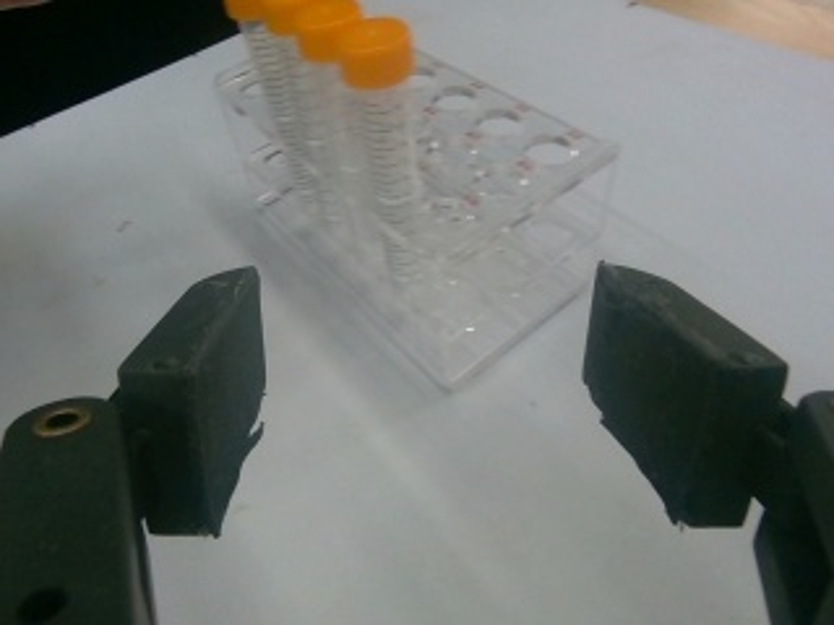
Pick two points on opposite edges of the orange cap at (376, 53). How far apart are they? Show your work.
True size ≈ 1.9 cm
Edge pixels: (340, 53), (413, 53)
Size in pixels = 413 − 340 = 73 px
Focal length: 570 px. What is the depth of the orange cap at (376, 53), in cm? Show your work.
Distance = focal length × true size / size in pixels = 570 × 1.9 / 73 = 14.8 cm
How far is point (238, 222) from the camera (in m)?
0.30
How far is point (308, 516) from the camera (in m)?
0.20
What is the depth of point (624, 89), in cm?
32.7
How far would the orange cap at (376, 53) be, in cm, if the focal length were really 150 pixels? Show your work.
Distance = focal length × true size / size in pixels = 150 × 1.9 / 73 = 3.9 cm
